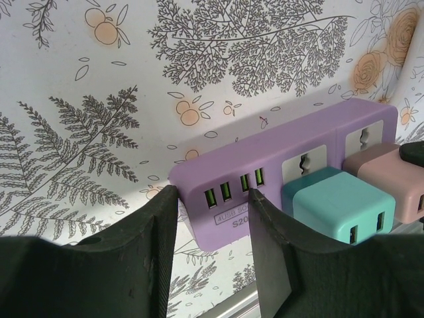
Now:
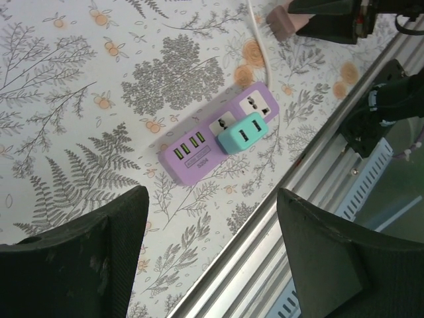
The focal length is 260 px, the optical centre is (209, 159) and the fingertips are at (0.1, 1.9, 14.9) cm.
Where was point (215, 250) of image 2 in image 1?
[203, 306]
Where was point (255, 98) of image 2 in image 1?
[372, 132]
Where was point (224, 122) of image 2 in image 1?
[308, 159]
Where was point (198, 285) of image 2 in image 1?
out of view
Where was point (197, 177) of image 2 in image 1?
[223, 242]
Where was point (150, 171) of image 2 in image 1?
[153, 190]
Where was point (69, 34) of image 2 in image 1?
out of view
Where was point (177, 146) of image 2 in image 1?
[216, 181]
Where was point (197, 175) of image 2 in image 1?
[225, 239]
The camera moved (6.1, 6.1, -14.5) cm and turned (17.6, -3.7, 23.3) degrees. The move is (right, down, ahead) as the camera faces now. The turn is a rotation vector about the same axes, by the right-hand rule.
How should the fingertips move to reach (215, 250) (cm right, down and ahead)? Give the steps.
Same point in image 1: (203, 306)
Lens distortion: small
With the camera's turn undone = (203, 306) rotated by (-17.6, 3.7, -23.3) degrees = (315, 421)
Shift in y = 421 - 250 = 171 px
Pixels from centre = 421 - 159 = 262 px
Depth = (focal length * move down - pixels from centre * move ahead) / shift = (260 * 6.1 - 262 * (-14.5)) / 171 = (1586 - (-3799)) / 171 = 5385 / 171 = 31.5 cm
Right of the camera = (x - centre x) * depth / focal length = (215 - 209) * 31.5 / 260 = 0.7 cm
Down from the camera = (y - centre y) * depth / focal length = (250 - 159) * 31.5 / 260 = 11.0 cm
From the fingertips = (right, down, depth) - fingertips = (0.7, 11.0, 31.5) - (0.1, 1.9, 14.9) = (0.6, 9.1, 16.6) cm
Between the fingers? no
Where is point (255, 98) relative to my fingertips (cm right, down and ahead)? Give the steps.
Same point in image 1: (372, 132)
Lens distortion: small
With the camera's turn undone = (372, 132) rotated by (-17.6, 3.7, -23.3) degrees = (383, 143)
Shift in x = 383 - 255 = 128 px
Pixels from centre = 383 - 209 = 174 px
Depth = (focal length * move right - pixels from centre * move ahead) / shift = (260 * 6.1 - 174 * (-14.5)) / 128 = (1586 - (-2523)) / 128 = 4109 / 128 = 32.1 cm
Right of the camera = (x - centre x) * depth / focal length = (255 - 209) * 32.1 / 260 = 5.7 cm
Down from the camera = (y - centre y) * depth / focal length = (98 - 159) * 32.1 / 260 = -7.5 cm
From the fingertips = (right, down, depth) - fingertips = (5.7, -7.5, 32.1) - (0.1, 1.9, 14.9) = (5.6, -9.4, 17.2) cm
Between the fingers? no
